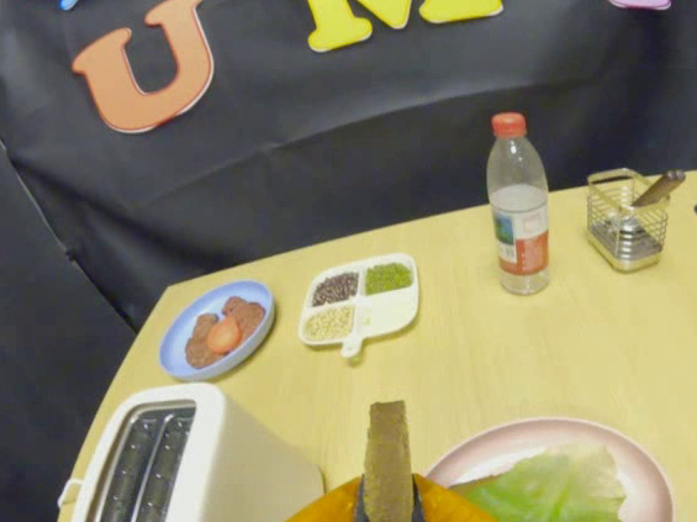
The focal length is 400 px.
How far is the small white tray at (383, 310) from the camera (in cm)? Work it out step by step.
Real size: about 16.6 cm
Edges: (299, 323), (418, 293)
Apparent size = sqrt((418 - 299)^2 + (323 - 293)^2) = 123 px
Distance from the camera = focal length * real size / apparent size = 400 * 16.6 / 123 = 54.0 cm
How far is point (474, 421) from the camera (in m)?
0.357
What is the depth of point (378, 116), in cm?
65.9
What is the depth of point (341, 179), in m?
0.734
